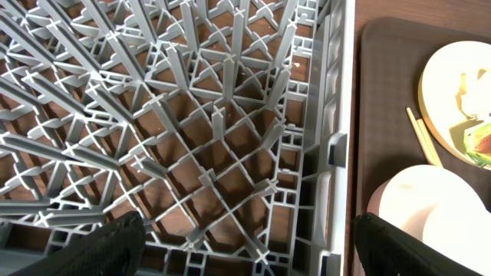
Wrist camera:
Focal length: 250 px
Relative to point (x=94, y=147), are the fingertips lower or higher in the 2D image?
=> Lower
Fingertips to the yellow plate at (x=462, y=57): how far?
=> Approx. 41.7 centimetres
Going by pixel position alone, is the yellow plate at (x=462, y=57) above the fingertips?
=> Yes
